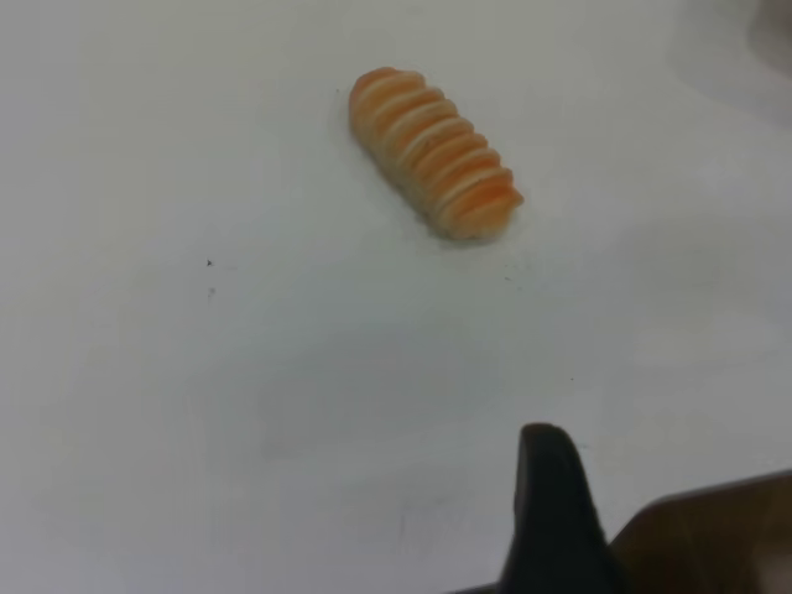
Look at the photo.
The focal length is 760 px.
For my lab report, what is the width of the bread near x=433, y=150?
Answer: 6.2 centimetres.
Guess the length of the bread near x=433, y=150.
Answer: 13.8 centimetres.
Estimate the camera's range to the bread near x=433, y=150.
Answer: 46.3 centimetres.
